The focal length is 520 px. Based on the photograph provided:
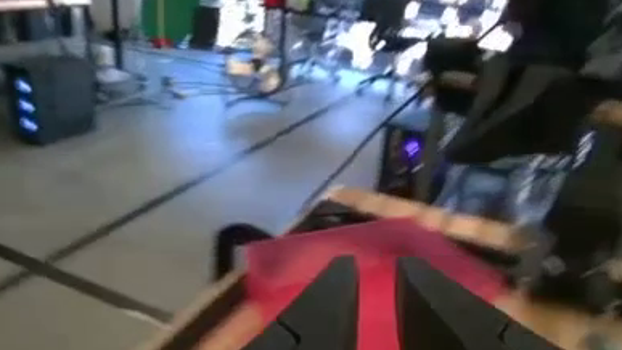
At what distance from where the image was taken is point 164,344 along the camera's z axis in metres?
0.533

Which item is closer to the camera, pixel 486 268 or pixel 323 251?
pixel 486 268

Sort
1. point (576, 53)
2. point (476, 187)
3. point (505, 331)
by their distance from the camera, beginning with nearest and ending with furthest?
point (505, 331)
point (576, 53)
point (476, 187)

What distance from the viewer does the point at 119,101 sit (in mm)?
4366

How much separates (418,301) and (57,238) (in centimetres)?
261.1

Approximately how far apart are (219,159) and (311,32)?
2016 mm

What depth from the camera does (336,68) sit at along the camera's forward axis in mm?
4962

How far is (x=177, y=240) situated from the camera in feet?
8.110

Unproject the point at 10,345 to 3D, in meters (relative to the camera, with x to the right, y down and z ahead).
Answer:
(-1.005, 0.575, 1.754)

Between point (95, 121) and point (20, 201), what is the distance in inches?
49.80

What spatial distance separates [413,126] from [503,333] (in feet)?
8.854

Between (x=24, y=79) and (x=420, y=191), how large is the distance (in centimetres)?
261.0

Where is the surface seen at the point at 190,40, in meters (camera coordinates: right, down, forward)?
(-1.149, -1.284, 5.086)

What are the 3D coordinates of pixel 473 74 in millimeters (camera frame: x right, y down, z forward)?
(120, -73, 380)

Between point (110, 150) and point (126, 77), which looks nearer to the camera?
point (110, 150)

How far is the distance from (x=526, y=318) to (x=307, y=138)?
131.88 inches

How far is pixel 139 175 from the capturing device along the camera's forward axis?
10.184 feet

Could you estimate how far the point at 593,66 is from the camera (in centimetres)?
30.8

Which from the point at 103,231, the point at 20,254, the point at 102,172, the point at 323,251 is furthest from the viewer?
the point at 102,172

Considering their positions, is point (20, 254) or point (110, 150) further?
point (110, 150)

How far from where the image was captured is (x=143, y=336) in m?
1.840

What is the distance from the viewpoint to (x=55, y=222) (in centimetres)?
254.2

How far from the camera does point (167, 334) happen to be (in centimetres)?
54.7
